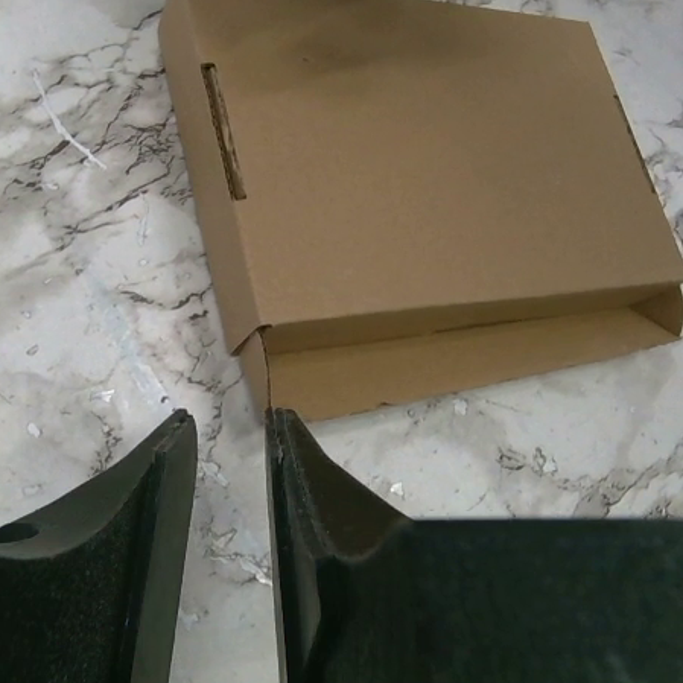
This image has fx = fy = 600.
Operator: Locate the thin white scrap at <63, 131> first; is the box at <431, 218> on its left or right side in the image?
Robot: right
Operator: With a forward move of 20cm, do the fingertips end up beyond where they'd be level with the box at <431, 218>?
Robot: Yes
Operator: If the gripper were moved 7cm forward, would its fingertips stop short of the thin white scrap?
Robot: Yes
